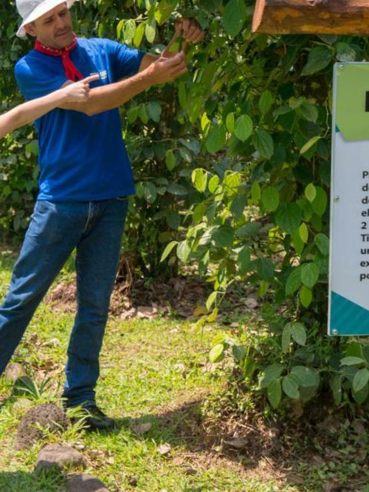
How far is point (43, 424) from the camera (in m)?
3.95
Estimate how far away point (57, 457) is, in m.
3.61
